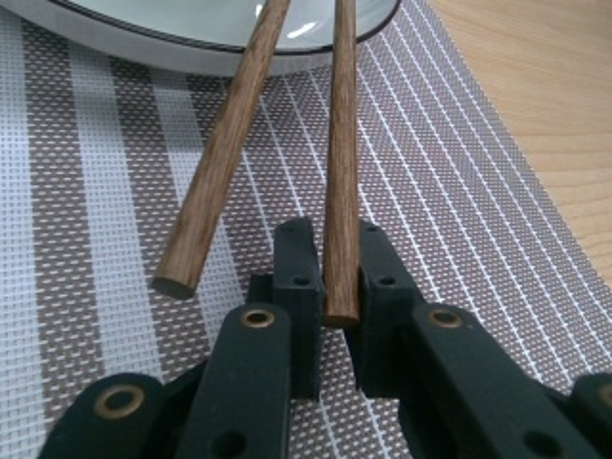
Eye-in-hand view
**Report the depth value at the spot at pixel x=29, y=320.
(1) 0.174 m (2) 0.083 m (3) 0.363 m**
(2)

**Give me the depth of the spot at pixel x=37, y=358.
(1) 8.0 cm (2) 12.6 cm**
(1)

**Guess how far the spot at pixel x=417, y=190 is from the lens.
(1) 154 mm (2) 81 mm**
(1)

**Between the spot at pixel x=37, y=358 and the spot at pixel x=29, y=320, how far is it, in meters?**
0.008 m

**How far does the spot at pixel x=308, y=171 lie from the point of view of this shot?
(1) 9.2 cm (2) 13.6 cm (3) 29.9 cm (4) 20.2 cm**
(2)

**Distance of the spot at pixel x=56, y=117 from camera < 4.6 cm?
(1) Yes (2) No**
(2)

